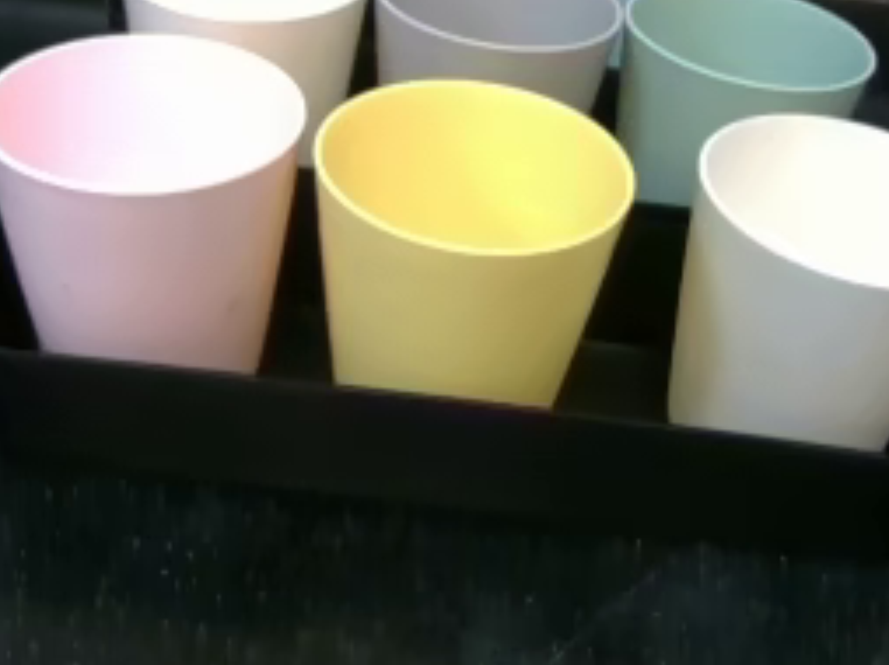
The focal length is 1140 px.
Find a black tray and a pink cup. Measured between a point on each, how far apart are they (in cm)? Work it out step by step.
Black tray: at (586, 463), depth: about 28.6 cm
Pink cup: at (134, 124), depth: about 29.9 cm
Difference across the image: about 14.6 cm
Depth difference = 29.9 - 28.6 = 1.3 cm
Straight-line distance = sqrt(difference across the image^2 + depth difference^2) = sqrt(14.6^2 + 1.3^2) = 14.7 cm
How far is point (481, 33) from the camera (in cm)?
39.0
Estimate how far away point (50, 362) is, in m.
0.27
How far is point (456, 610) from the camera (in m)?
0.27
